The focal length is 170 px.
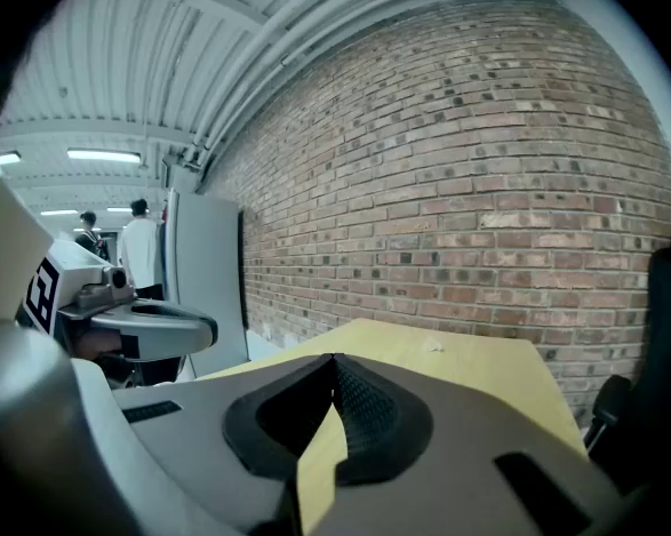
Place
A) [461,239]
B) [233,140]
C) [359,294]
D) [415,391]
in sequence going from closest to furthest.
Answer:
1. [415,391]
2. [461,239]
3. [359,294]
4. [233,140]

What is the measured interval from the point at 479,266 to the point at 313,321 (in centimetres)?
79.2

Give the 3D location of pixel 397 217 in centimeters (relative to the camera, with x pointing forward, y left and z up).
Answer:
(61.2, -23.1, 18.8)

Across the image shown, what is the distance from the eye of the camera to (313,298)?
0.900 metres

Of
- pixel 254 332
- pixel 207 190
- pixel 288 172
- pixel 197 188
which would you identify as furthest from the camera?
pixel 197 188

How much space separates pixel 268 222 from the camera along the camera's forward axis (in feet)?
3.748

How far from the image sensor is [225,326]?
1261 mm

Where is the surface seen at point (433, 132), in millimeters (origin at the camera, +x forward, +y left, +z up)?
(489, -362, 502)

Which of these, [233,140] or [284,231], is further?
[233,140]

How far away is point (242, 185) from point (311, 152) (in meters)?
0.928

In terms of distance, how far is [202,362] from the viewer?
106.5 centimetres

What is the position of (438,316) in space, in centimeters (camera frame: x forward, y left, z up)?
(53.7, -35.7, -16.6)

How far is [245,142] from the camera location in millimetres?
1432

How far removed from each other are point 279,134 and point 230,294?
131.7 centimetres

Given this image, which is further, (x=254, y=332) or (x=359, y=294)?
(x=254, y=332)

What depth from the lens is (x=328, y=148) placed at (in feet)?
2.583

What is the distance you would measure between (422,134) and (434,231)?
1.249 ft

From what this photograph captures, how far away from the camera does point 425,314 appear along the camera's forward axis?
0.564 m

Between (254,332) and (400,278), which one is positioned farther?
(254,332)

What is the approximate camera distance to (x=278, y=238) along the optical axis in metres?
1.073

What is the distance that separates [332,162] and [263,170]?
711mm

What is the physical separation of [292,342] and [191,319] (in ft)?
3.430

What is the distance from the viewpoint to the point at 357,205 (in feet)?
2.338
